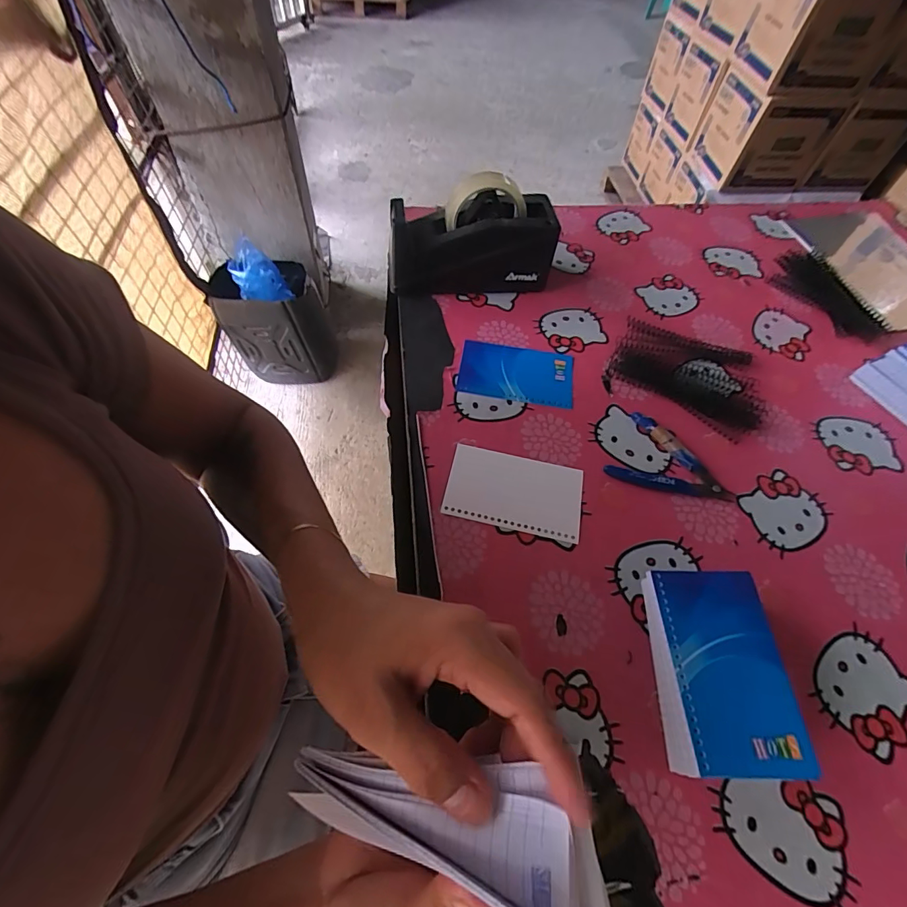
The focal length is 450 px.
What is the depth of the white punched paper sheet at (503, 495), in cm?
43.1
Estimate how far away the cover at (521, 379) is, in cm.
51.0
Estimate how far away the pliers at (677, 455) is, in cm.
45.2
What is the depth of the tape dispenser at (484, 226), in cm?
53.9
